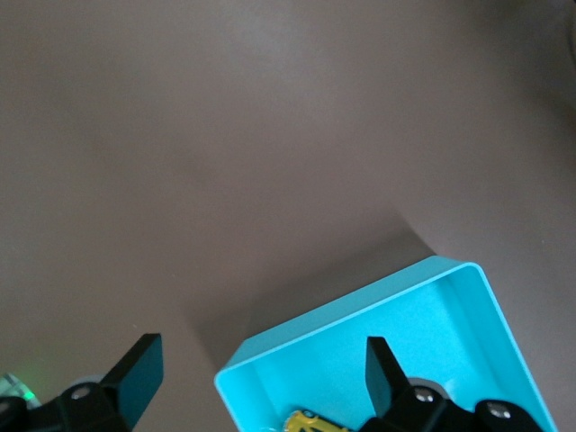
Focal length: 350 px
Question: From where this photo was taken, how far away is the bin @ (377, 299), in m? Number only.
Answer: 0.385

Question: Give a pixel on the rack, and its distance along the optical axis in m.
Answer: can't see any rack

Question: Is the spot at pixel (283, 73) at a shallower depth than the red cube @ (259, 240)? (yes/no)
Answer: red cube not found

